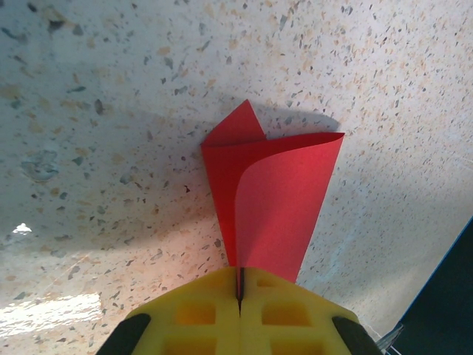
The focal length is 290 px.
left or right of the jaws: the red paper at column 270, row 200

right

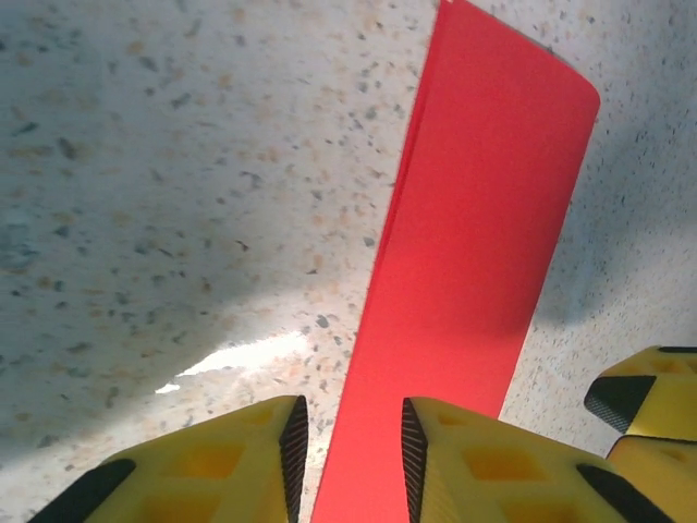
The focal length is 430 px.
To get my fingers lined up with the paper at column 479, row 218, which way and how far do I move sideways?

right: 0.044 m

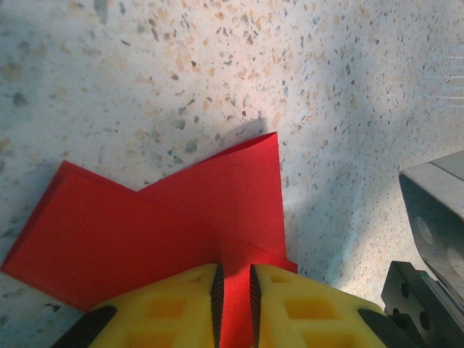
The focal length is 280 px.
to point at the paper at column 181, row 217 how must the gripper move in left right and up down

left: 0.015 m, then up: 0.028 m

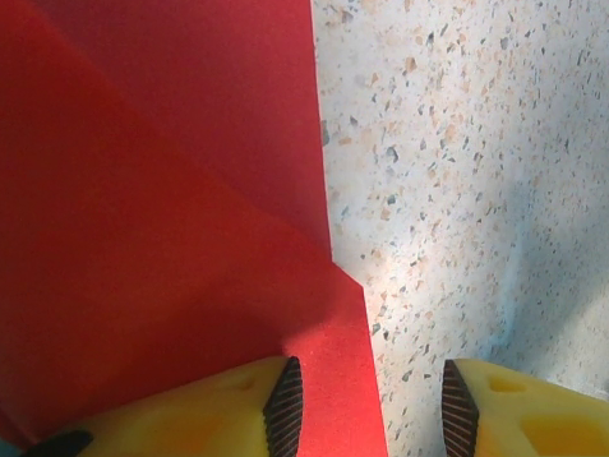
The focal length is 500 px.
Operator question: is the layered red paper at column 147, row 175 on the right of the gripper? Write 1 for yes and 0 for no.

0

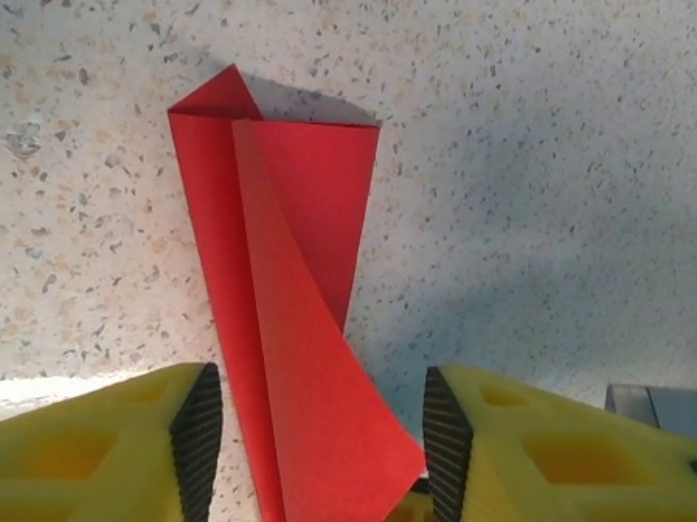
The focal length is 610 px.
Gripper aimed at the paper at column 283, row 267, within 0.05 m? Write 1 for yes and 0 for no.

1

